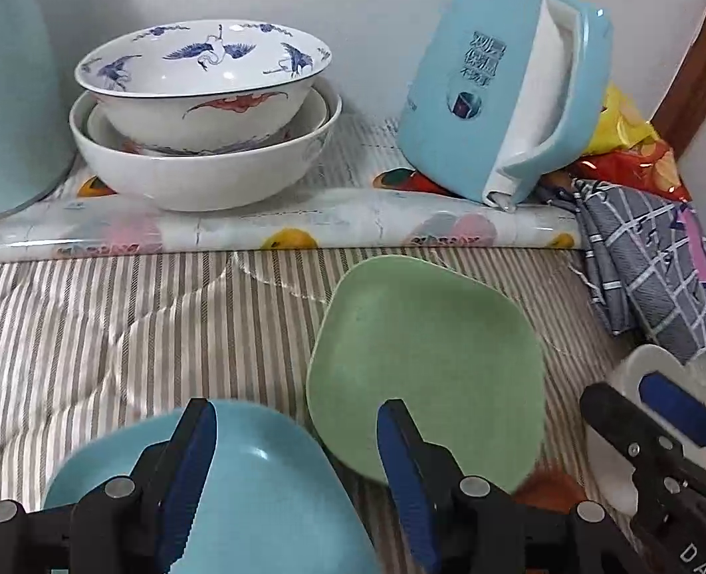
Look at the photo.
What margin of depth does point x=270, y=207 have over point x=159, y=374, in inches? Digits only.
2.6
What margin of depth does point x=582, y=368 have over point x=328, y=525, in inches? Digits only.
5.0
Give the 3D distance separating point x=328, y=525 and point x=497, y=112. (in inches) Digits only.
11.7
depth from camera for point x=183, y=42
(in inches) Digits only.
11.2
